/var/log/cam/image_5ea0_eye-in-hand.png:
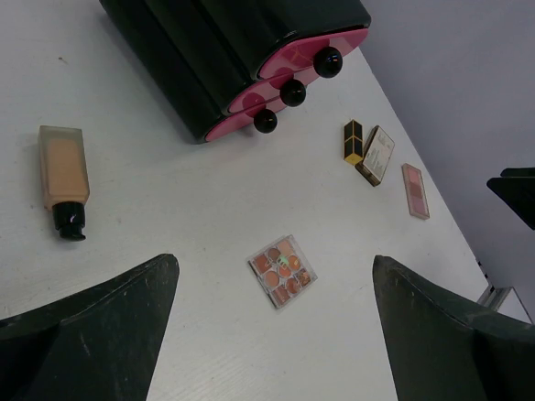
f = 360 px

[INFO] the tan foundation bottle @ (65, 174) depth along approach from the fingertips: 138 mm.
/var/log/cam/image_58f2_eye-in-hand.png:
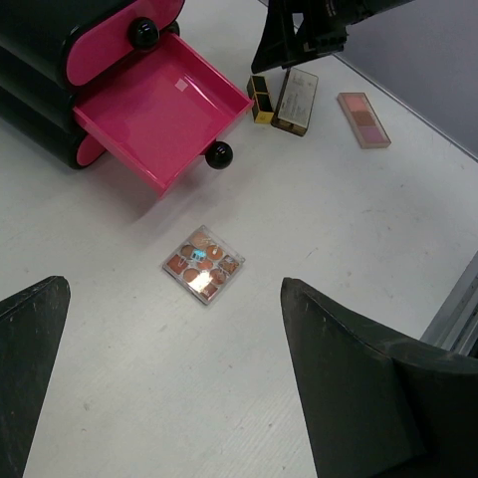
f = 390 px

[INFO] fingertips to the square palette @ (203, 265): 290 mm.
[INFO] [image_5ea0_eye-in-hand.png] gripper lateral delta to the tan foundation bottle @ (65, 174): Left by 181 mm.
